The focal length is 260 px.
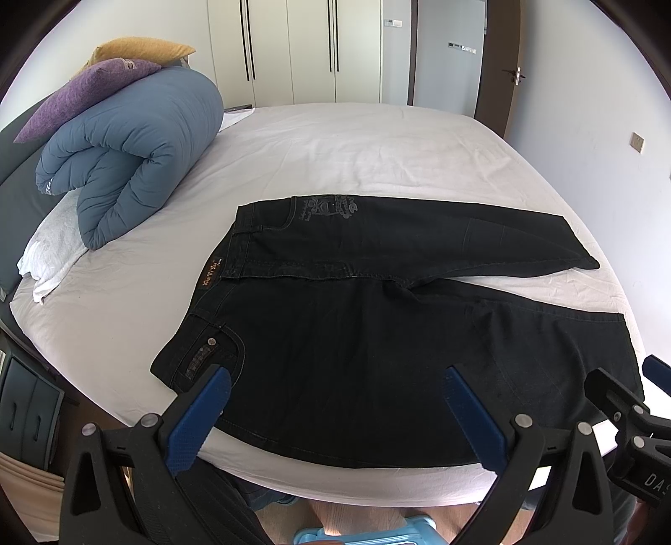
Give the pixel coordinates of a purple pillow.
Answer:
[88, 90]

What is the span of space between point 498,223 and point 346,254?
0.308 meters

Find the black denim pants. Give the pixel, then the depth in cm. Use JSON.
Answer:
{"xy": [378, 336], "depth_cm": 28.1}

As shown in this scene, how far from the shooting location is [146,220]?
514 mm

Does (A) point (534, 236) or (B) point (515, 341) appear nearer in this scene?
(B) point (515, 341)

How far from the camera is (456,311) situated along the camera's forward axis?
298mm

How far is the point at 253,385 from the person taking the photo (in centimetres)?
24.9

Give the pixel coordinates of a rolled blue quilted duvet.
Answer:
[126,155]

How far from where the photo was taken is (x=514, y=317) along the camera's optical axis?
0.931 feet

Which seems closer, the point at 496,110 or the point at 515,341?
the point at 515,341

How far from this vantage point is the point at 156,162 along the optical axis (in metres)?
0.449

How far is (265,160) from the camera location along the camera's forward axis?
2.155ft

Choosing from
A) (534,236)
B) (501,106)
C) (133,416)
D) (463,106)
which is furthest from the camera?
(463,106)

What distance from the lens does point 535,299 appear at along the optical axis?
1.005ft

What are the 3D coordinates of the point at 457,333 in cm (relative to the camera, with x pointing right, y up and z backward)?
(14.9, -5.2, -27.8)

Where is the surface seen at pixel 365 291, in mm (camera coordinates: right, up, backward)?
(42, -2, -322)

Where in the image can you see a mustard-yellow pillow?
(139, 48)

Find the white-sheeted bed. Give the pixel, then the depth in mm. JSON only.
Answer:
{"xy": [357, 155], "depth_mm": 648}

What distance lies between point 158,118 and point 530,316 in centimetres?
88.6

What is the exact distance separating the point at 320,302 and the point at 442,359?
0.160 metres

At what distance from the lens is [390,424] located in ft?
0.723

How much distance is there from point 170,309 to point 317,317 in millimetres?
242
